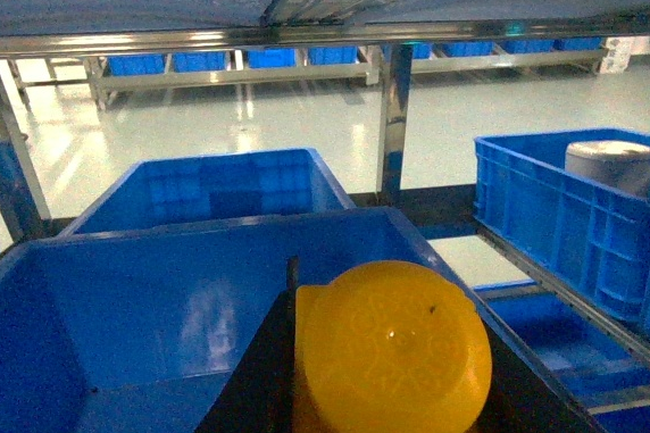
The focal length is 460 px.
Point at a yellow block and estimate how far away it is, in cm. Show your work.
Location: (394, 357)
Endpoints: (294, 363), (491, 363)
Apparent size = 491 - 294 = 197 px
Actual size ~ 2.9 cm
Distance from the camera = focal length * actual size / apparent size = 460 * 2.9 / 197 = 6.8 cm
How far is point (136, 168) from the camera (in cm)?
78.7
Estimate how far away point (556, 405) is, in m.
0.06
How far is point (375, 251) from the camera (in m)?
0.47
